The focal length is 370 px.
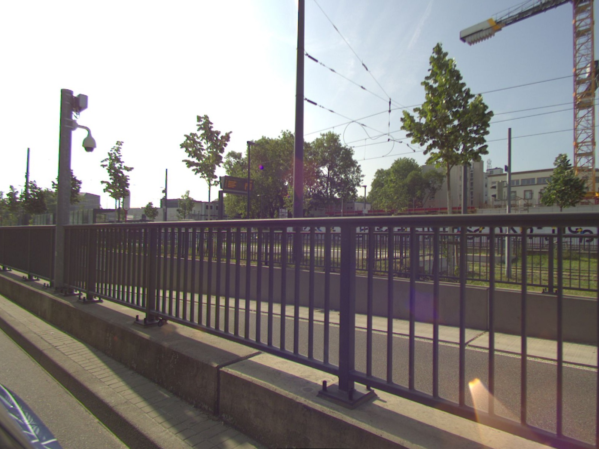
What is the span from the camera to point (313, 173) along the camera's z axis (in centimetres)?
7210

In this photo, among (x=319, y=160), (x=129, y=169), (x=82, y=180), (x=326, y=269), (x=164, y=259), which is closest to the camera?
(x=326, y=269)

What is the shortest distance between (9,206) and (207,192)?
130 feet

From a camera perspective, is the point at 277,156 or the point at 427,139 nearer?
the point at 427,139

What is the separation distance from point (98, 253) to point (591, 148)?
45397mm

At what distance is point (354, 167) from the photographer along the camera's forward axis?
74349 mm

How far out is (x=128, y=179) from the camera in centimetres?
2374

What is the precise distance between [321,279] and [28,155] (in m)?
43.5

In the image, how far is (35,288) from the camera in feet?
20.7

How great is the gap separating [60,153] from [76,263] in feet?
5.81

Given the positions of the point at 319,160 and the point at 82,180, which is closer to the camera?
the point at 82,180

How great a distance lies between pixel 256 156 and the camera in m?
60.9

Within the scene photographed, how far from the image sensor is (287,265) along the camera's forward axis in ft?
35.7

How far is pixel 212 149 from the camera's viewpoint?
15734mm

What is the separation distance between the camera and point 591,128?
119 ft

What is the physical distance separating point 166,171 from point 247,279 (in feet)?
144

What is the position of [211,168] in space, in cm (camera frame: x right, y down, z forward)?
(-390, -243, 1672)

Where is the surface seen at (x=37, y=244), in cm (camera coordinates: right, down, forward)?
(-474, 35, 697)

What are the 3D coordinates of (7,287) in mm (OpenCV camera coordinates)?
(-5526, 1166, 7324)

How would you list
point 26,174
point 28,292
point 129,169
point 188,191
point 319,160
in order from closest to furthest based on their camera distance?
point 28,292
point 129,169
point 26,174
point 188,191
point 319,160

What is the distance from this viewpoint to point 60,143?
5883 millimetres

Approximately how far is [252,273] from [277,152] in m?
54.3

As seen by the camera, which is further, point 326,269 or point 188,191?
point 188,191
